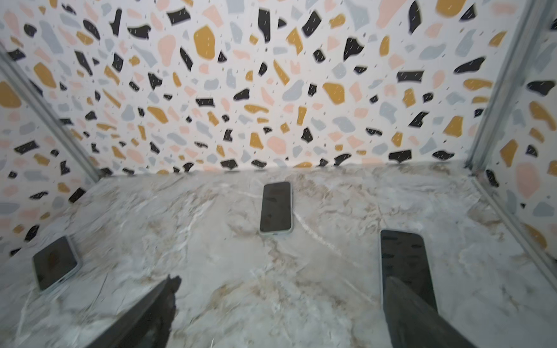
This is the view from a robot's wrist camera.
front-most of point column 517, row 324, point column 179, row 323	Point column 517, row 324
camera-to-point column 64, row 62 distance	22.8 in
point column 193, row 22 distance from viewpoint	18.5 in
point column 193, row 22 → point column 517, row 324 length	28.8 in
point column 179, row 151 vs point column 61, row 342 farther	Point column 179, row 151
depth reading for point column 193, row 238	19.5 in
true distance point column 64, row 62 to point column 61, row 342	24.5 in
